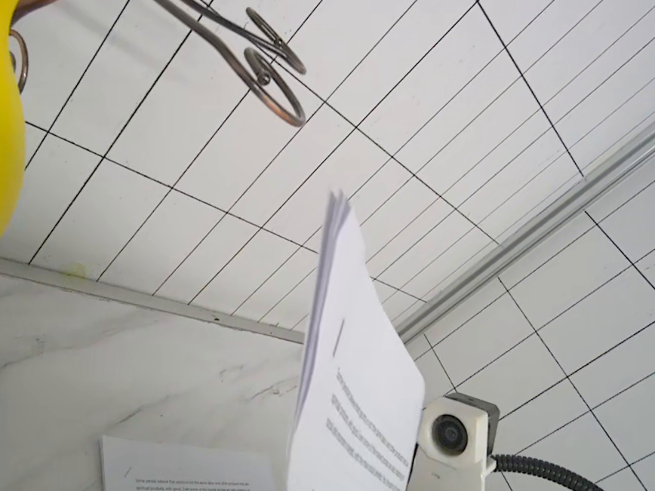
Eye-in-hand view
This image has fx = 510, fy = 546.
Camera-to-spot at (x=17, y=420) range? 37.6 centimeters.
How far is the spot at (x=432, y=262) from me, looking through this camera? The camera is 85.8 centimeters from the spot at (x=432, y=262).
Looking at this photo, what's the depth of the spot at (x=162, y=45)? Close to 41.3 centimeters.
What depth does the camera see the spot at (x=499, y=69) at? Estimated at 60.0 centimeters.
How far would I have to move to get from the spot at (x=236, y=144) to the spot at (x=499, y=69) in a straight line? approx 30.6 centimeters
